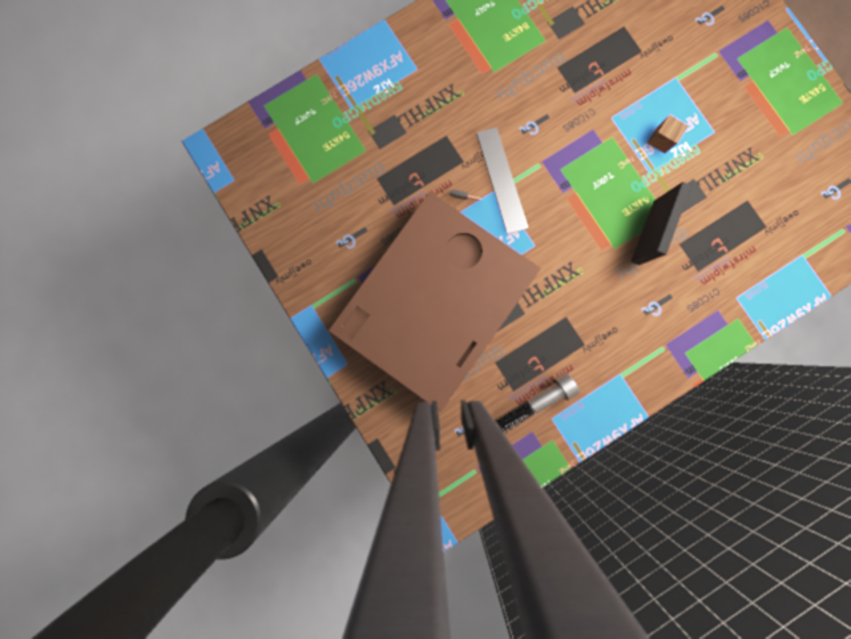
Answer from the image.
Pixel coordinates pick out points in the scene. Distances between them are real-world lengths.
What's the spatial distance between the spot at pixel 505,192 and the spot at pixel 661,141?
0.20 meters
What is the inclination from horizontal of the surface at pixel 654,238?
89 deg
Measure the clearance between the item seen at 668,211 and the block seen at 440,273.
0.13 meters
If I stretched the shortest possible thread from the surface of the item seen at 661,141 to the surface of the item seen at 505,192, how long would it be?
0.18 meters
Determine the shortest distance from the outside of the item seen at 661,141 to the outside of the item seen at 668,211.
0.06 meters
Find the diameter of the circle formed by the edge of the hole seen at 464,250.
0.04 meters
